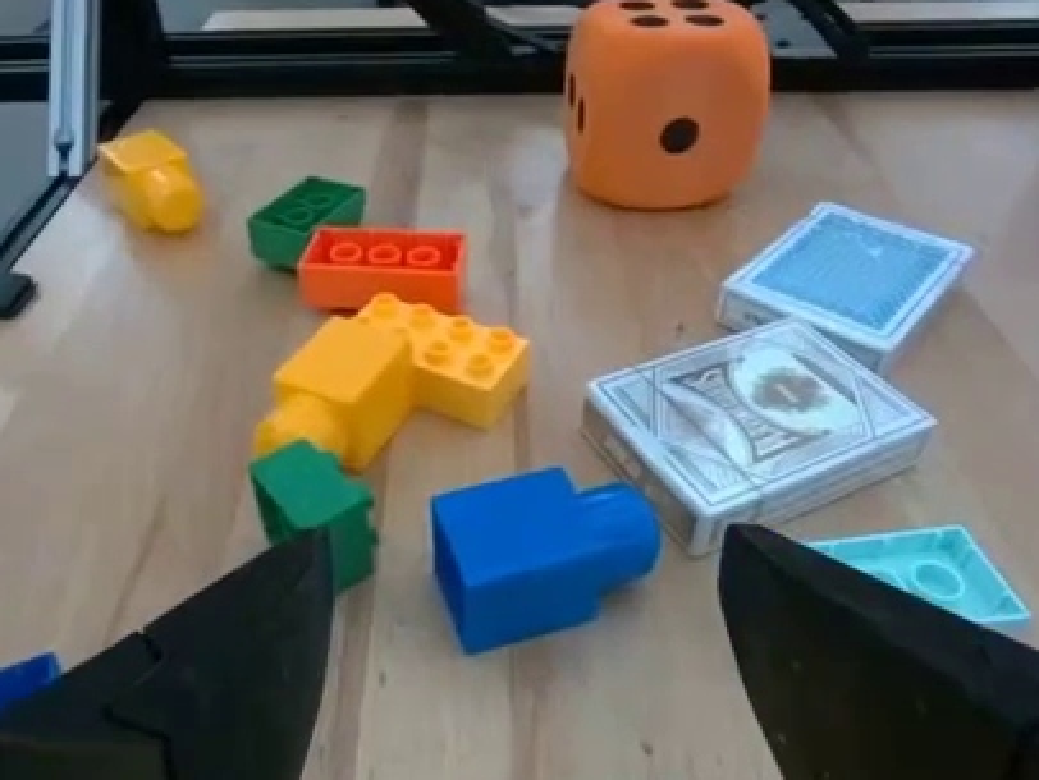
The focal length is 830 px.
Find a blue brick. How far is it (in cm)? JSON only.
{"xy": [546, 543], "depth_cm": 20.9}
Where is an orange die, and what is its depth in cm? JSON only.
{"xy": [671, 49], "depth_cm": 35.2}
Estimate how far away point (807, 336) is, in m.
0.29
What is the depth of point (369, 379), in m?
0.26
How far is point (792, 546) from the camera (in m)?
0.10
